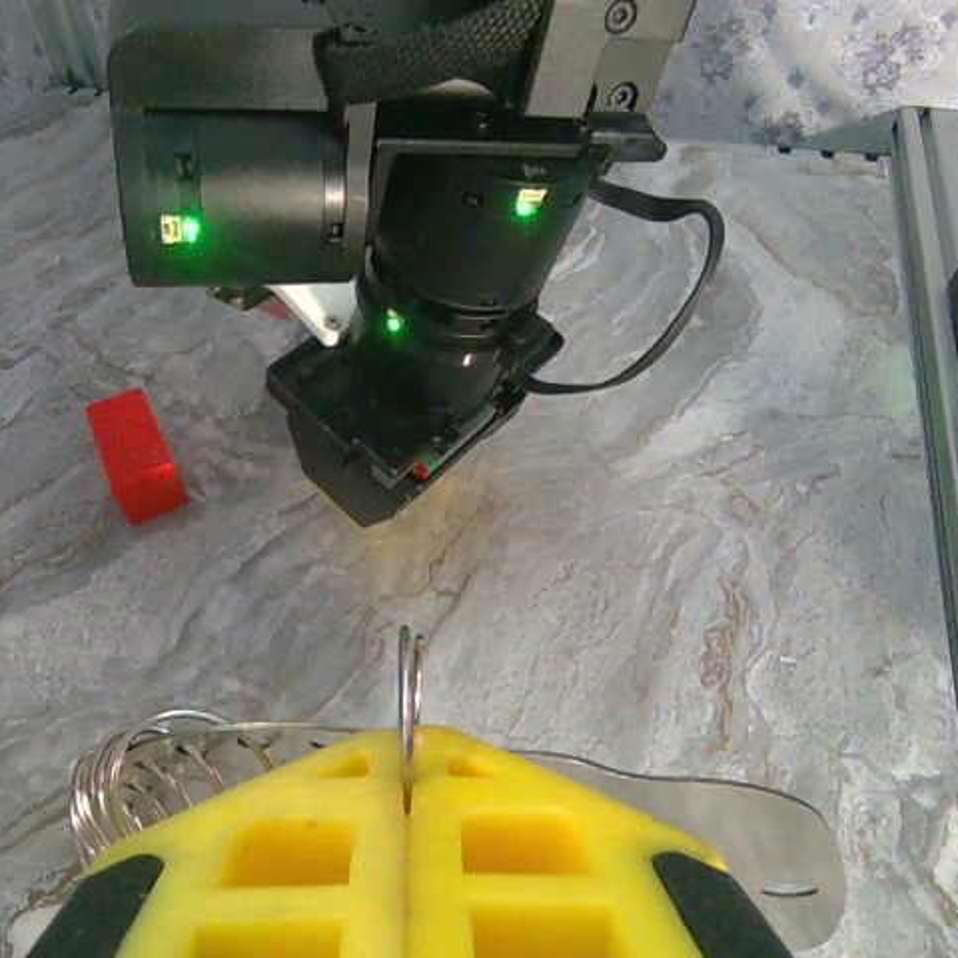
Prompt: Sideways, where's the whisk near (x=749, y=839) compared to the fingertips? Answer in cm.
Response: right: 11.8

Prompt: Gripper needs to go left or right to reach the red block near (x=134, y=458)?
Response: left

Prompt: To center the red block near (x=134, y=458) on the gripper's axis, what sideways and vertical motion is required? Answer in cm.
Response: left: 12.2, down: 7.4

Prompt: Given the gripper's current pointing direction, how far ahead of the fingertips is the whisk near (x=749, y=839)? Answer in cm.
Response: 11.6

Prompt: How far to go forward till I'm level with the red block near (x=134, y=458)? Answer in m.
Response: 0.259

